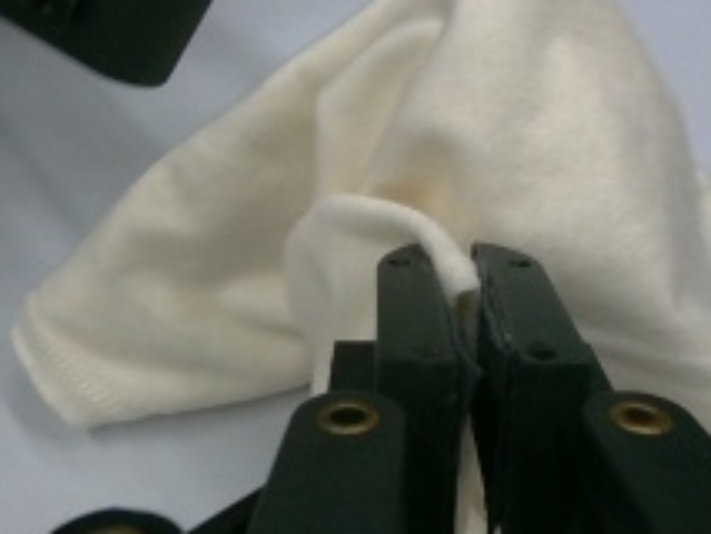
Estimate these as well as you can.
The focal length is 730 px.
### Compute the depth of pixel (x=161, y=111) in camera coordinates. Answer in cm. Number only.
25.3

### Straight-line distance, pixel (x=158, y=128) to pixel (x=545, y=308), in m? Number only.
0.195

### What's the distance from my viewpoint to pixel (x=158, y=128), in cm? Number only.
24.7

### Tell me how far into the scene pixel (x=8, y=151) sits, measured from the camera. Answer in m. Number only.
0.239

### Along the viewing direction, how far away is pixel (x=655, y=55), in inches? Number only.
10.9

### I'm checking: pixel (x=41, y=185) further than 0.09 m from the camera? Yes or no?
Yes

